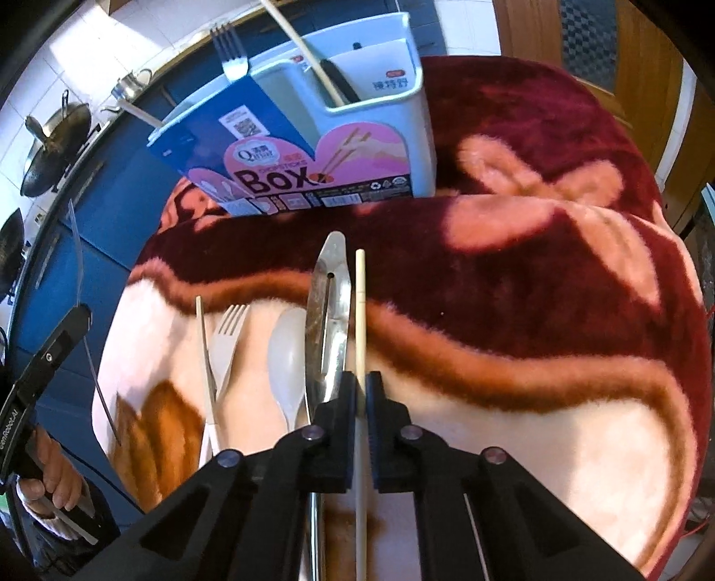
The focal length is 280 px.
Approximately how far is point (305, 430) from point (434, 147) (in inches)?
7.72

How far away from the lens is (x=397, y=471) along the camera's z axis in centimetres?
6.6

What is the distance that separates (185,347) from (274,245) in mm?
104

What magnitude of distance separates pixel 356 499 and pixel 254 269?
0.153 m

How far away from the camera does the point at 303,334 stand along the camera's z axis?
0.443 feet

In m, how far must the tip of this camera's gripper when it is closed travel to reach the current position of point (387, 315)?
0.037

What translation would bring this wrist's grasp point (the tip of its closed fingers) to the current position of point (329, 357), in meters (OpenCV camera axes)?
(-0.015, -0.014, 0.001)

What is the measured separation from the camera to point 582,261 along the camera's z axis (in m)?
0.106

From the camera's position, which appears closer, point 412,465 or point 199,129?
point 412,465

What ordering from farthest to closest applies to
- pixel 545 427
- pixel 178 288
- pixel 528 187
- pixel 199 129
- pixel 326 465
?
pixel 178 288
pixel 528 187
pixel 199 129
pixel 545 427
pixel 326 465

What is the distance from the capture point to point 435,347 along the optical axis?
120 mm

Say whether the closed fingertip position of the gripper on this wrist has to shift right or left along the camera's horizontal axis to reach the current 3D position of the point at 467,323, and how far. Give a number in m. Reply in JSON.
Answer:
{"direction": "right", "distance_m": 0.049}

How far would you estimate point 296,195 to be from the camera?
0.171 metres

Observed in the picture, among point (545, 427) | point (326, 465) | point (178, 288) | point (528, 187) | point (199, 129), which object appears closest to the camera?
point (326, 465)

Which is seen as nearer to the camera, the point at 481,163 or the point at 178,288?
the point at 481,163

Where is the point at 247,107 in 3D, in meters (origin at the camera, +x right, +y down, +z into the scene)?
(-0.053, -0.098, 0.097)

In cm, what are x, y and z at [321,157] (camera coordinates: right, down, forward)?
(-2.0, -8.5, 13.5)

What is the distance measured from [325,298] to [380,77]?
14.5 centimetres

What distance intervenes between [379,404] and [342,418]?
15mm

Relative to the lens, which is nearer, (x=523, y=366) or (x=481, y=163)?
(x=523, y=366)

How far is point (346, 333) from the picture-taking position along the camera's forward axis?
135mm

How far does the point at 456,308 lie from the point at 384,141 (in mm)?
94

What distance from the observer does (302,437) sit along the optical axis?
7.5 centimetres

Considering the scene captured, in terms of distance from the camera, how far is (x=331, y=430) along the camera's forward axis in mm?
81

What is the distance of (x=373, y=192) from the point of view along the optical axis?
0.534ft

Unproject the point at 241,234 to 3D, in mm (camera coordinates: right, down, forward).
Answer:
(-93, -61, 201)

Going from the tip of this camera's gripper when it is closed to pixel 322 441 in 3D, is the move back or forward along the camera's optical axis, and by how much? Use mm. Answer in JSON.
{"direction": "back", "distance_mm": 56}
